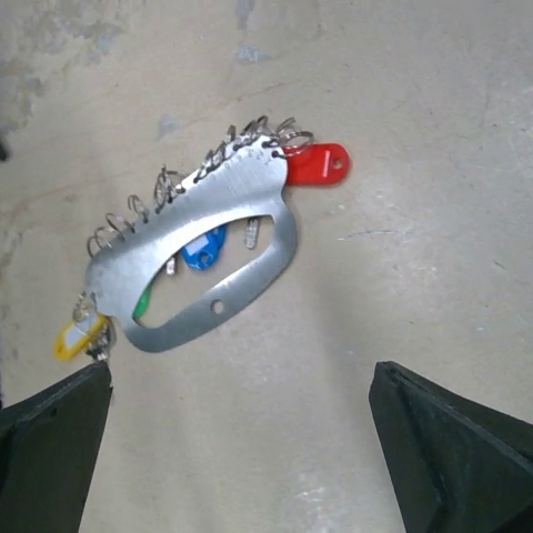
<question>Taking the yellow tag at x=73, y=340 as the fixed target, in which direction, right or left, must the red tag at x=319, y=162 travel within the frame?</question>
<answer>Left.</answer>
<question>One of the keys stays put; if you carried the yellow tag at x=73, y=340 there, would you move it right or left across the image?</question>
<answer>Right.</answer>
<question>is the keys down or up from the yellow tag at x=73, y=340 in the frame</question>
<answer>Up.</answer>
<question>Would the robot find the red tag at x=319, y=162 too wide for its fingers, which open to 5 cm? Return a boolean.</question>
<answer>False</answer>
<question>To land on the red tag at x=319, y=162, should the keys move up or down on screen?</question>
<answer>Up.</answer>
